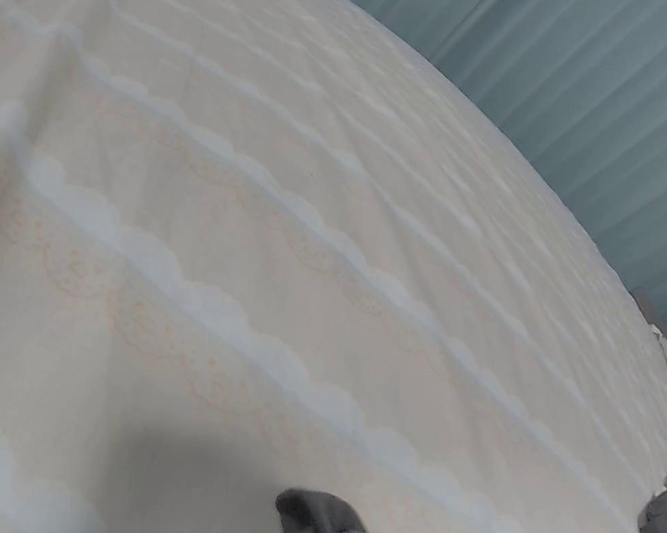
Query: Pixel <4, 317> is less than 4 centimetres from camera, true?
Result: Nope
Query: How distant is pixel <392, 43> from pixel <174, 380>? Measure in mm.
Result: Roughly 861 millimetres
